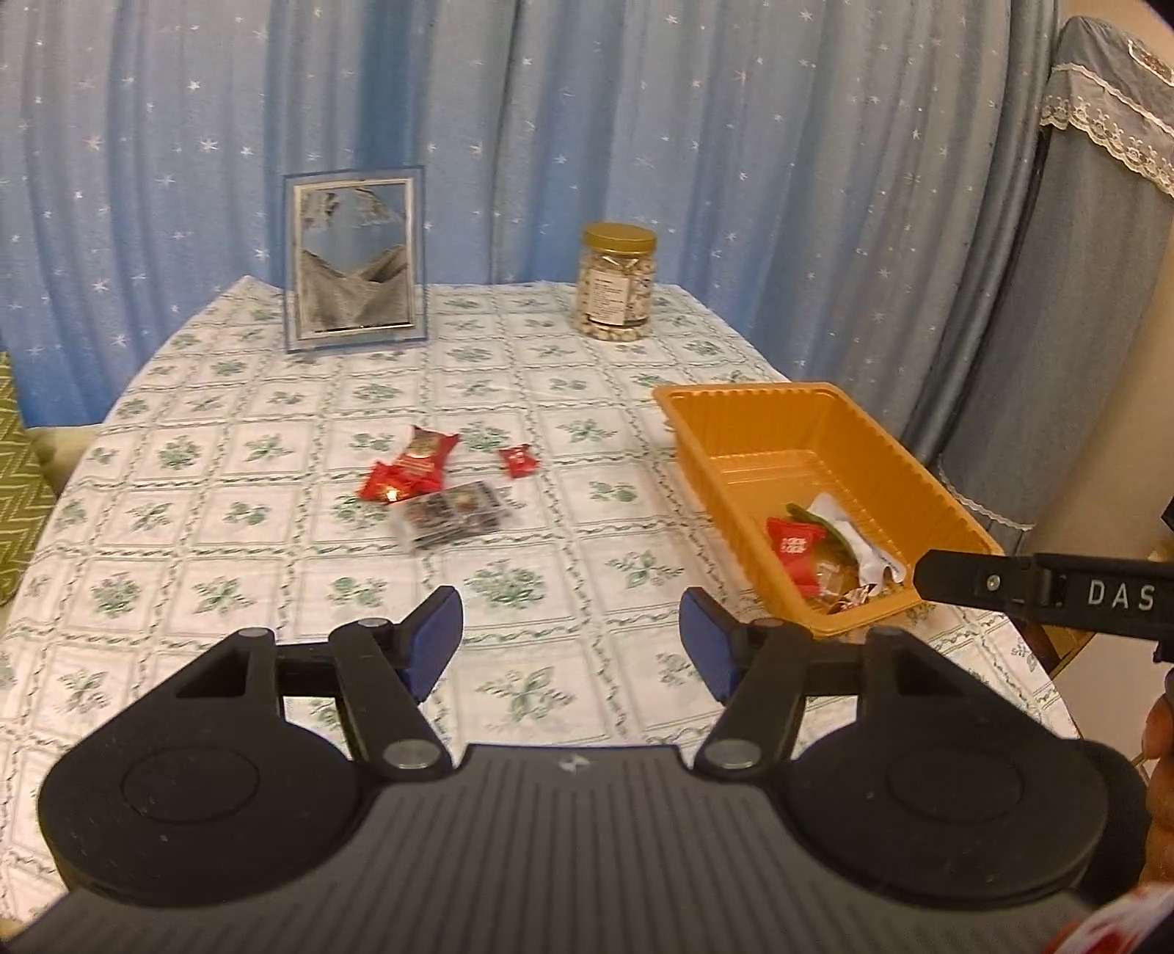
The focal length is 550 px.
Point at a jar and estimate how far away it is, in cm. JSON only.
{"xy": [617, 266], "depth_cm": 64.4}
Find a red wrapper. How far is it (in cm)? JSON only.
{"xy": [519, 461], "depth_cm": 45.5}
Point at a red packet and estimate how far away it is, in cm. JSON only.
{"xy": [792, 541], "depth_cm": 37.9}
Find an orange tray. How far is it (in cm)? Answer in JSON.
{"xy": [756, 448], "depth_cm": 51.3}
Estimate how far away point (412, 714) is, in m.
0.069
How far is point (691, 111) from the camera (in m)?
0.749
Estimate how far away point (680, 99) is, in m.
0.738
